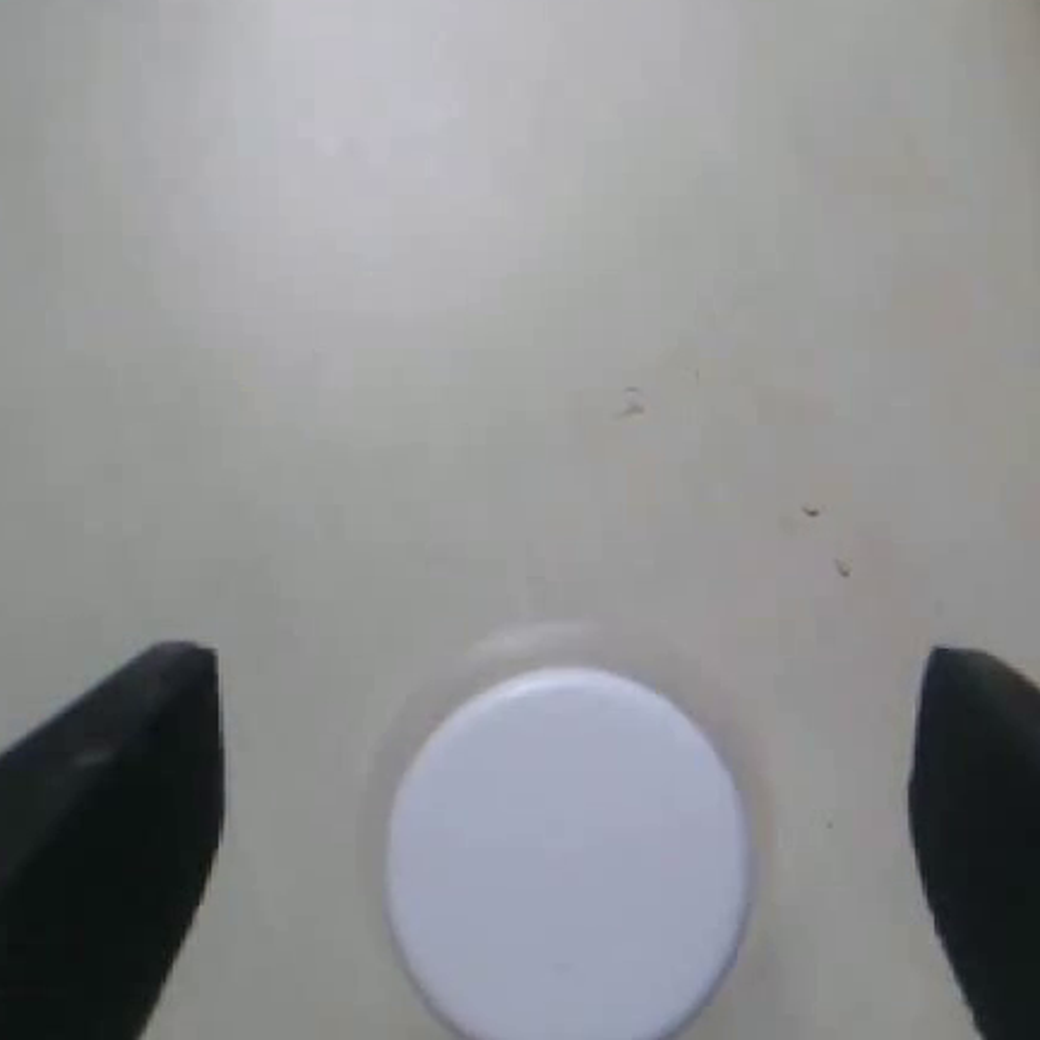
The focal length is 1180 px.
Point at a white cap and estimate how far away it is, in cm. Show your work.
Pixel: (570, 858)
Endpoints: (387, 853), (750, 853)
Apparent size = 750 - 387 = 363 px
Actual size: about 3.8 cm
Distance = focal length * actual size / apparent size = 1180 * 3.8 / 363 = 12.4 cm
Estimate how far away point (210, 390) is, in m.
0.297
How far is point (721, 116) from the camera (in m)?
0.316
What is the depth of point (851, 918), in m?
0.261
